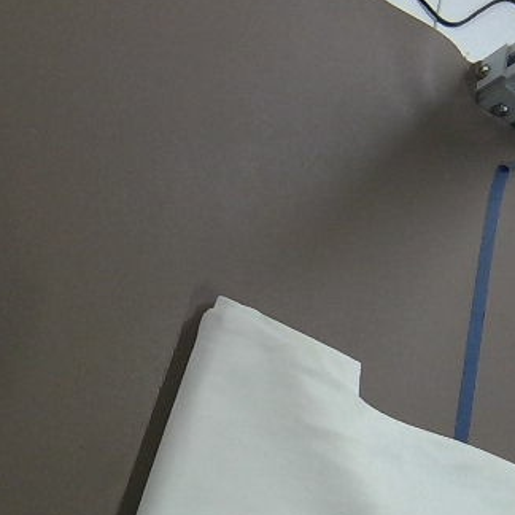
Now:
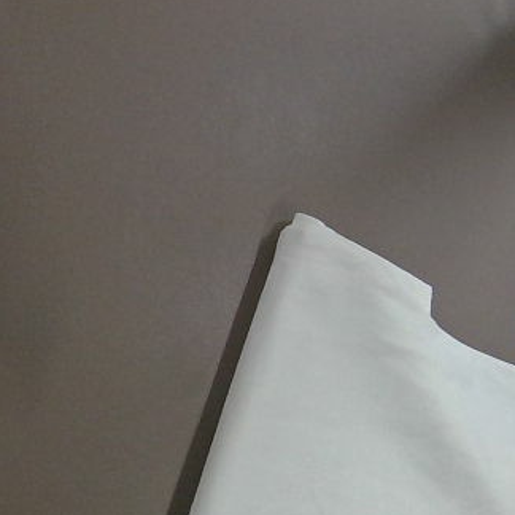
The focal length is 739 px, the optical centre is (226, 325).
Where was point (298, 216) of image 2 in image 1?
[219, 300]
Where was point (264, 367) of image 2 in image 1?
[185, 455]
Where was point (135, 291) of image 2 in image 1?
[50, 384]
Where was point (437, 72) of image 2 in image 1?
[364, 150]
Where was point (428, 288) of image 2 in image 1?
[356, 364]
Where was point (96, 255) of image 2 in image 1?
[9, 349]
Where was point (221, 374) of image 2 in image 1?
[140, 463]
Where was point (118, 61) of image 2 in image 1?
[35, 154]
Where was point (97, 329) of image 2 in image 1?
[9, 425]
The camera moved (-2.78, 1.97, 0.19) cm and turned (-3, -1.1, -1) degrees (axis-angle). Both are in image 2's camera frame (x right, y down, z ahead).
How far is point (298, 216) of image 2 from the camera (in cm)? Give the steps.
In image 1: (219, 300)
Lens distortion: small
With the camera's turn undone = (219, 300) rotated by (3, 1.1, 1) degrees = (234, 261)
Parallax in x = 234 − 298 = -64 px
Pixels from centre = 234 − 226 = 8 px
Depth = (focal length × move right − pixels from centre × move ahead) / parallax = (739 × (-2.78) − 8 × 0.19) / (-64) = (-2054.42 − 1.52) / (-64) = -2055.94 / (-64) = 32.1 cm
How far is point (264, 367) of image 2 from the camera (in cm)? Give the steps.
In image 1: (185, 455)
Lens distortion: small
With the camera's turn undone = (185, 455) rotated by (3, 1.1, 1) degrees = (198, 415)
Parallax in x = 198 − 264 = -66 px
Pixels from centre = 198 − 226 = -28 px
Depth = (focal length × move right − pixels from centre × move ahead) / parallax = (739 × (-2.78) − (-28) × 0.19) / (-66) = (-2054.42 − (-5.32)) / (-66) = -2049.1 / (-66) = 31.0 cm
